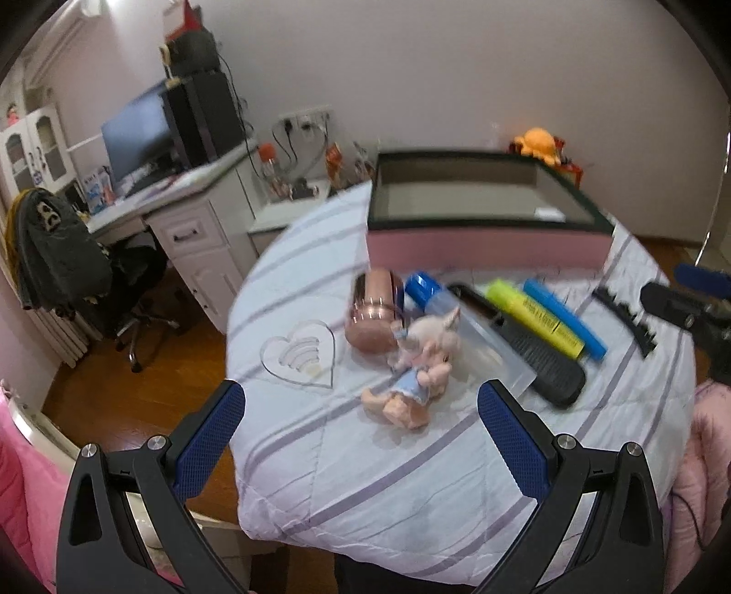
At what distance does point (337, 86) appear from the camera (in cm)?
91.4

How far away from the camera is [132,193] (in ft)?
3.248

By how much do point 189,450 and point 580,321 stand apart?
263 millimetres

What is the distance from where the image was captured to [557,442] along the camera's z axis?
0.060 metres

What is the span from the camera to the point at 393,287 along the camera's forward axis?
8.66 inches

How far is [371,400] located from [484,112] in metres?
1.273

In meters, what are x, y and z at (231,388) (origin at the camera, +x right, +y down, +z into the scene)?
(-0.048, 0.033, 0.095)

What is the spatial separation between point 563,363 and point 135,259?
4.986 feet

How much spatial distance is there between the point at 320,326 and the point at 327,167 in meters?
1.078

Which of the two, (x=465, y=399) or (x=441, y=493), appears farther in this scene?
(x=465, y=399)

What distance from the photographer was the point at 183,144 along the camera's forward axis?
0.767 metres

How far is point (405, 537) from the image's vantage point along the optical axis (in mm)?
116

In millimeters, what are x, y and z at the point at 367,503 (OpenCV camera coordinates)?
(5, 119, 134)

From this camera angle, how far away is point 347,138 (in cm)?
108.1

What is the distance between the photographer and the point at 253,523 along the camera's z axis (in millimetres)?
143

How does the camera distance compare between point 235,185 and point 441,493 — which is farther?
point 235,185

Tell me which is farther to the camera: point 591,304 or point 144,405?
point 144,405

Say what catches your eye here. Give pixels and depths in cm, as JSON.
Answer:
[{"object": "blue dress", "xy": [416, 370], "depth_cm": 16.6}]
